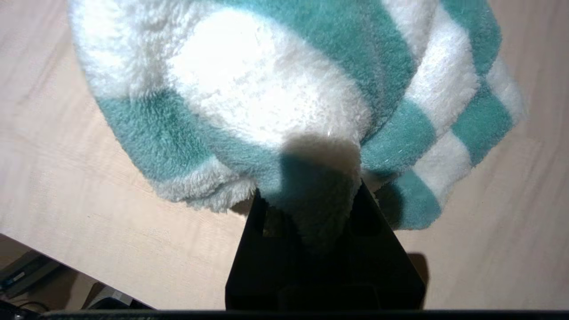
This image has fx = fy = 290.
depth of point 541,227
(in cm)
18.5 cm
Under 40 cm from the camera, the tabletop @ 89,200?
Yes
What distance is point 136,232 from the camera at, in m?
0.201 m
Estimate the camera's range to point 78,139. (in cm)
19.0 cm
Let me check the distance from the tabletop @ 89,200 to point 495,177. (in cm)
27.8 cm
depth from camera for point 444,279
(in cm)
18.5 cm
